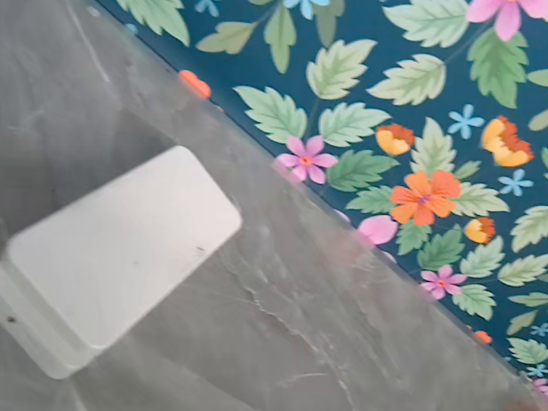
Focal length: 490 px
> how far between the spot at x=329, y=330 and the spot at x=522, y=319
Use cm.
roughly 35.0 centimetres
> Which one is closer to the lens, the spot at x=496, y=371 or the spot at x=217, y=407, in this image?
the spot at x=217, y=407
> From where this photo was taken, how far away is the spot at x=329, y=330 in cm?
roughly 44.0 centimetres
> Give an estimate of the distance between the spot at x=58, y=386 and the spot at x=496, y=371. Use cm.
roughly 55.0 centimetres
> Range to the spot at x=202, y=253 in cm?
roughly 31.3 centimetres
